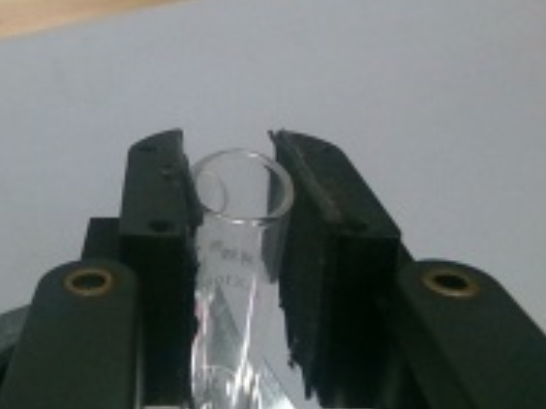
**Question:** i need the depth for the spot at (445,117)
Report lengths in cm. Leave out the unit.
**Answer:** 34.3

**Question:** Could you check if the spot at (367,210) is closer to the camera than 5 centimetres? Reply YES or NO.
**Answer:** NO

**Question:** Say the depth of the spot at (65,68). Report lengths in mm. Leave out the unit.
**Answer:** 317

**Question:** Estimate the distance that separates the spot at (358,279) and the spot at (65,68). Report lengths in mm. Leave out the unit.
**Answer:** 275

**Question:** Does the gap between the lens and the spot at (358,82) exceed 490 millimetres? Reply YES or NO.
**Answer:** NO

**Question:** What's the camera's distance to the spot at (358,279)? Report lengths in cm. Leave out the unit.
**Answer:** 8.3

